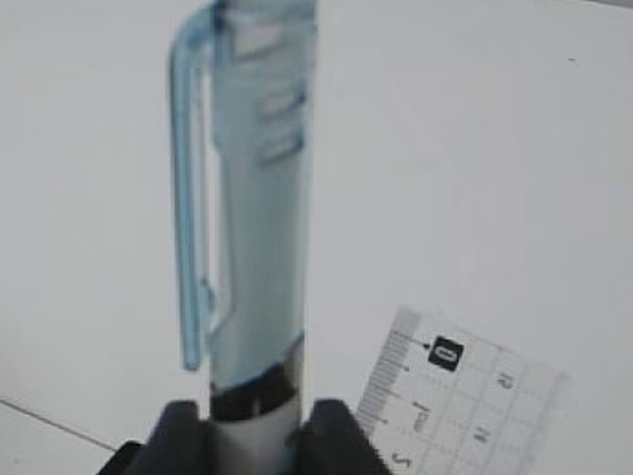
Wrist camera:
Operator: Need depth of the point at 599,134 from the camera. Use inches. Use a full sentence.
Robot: From the lens, the point at 599,134 is about 21.5 in away.
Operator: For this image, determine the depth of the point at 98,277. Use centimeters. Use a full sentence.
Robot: The camera sees the point at 98,277 at a depth of 39.7 cm.
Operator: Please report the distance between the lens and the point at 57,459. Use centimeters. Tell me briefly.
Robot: The depth of the point at 57,459 is 30.8 cm.
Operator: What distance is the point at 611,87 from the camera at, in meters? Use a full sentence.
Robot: In this image, the depth of the point at 611,87 is roughly 0.606 m.
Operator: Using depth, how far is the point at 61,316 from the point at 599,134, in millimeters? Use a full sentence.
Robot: The vector from the point at 61,316 to the point at 599,134 has a length of 337 mm.
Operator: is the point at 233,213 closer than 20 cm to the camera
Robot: yes
